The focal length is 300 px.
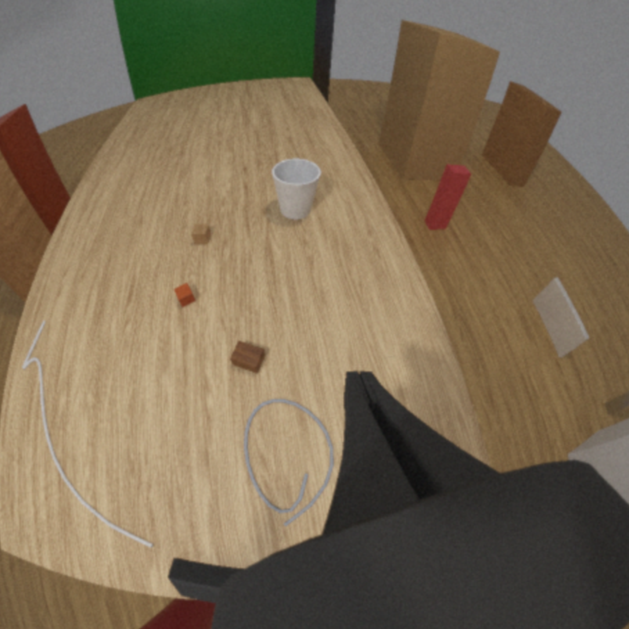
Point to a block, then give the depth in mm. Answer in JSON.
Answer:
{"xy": [248, 356], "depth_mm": 350}

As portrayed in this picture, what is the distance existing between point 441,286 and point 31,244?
6.913ft

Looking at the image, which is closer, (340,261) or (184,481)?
(184,481)

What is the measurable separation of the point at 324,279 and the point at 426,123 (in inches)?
76.48

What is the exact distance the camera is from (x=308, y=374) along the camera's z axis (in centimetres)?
36.6

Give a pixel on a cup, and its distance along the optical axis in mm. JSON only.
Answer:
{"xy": [295, 194], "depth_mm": 442}

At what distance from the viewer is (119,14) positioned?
0.511 metres

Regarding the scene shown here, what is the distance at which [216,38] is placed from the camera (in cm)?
71.8

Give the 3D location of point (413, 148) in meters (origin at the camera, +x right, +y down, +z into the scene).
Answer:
(0.732, -1.182, 1.896)

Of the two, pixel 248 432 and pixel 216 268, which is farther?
pixel 216 268

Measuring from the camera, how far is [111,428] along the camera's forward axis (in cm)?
30.5

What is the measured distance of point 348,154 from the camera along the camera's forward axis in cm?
62.1

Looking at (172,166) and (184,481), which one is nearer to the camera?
(184,481)

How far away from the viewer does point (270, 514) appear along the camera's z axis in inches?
11.04

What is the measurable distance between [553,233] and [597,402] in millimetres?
1492

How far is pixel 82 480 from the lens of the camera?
0.868ft

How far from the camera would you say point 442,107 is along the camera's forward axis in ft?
5.252

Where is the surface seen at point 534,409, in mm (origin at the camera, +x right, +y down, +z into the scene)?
(1170, 527, 1285)

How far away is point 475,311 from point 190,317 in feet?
5.266

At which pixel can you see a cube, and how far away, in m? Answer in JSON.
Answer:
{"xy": [184, 295], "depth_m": 0.384}
